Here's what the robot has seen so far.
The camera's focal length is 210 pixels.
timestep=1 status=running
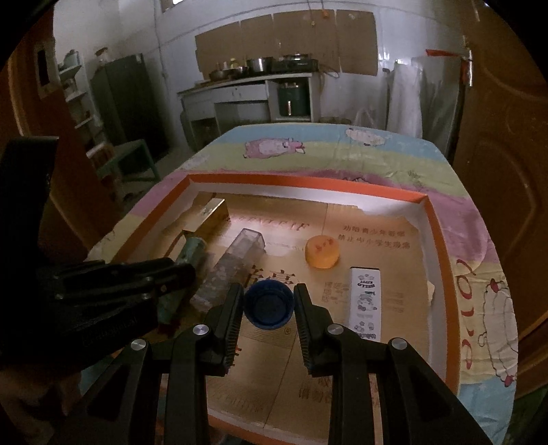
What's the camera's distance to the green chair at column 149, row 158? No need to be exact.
136 cm

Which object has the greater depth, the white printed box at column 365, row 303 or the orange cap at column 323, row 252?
the orange cap

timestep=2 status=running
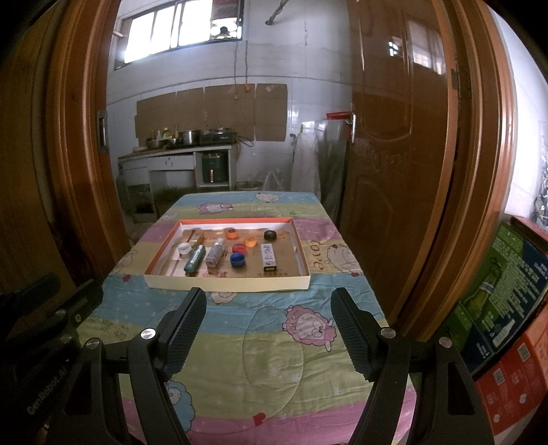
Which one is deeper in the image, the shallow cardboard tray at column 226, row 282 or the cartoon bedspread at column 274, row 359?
the shallow cardboard tray

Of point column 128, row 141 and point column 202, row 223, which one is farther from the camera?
point column 128, row 141

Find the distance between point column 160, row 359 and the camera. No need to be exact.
6 cm

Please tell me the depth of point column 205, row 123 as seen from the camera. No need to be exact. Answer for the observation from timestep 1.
174 cm

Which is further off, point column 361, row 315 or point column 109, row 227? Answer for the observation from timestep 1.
point column 109, row 227

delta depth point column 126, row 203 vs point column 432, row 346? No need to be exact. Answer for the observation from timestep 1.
135 cm

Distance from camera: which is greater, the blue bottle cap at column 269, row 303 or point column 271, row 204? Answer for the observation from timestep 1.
point column 271, row 204

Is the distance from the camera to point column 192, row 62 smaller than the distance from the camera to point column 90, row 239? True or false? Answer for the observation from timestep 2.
false

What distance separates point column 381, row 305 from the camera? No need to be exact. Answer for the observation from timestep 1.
13 cm

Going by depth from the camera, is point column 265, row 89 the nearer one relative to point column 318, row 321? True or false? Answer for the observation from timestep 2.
false

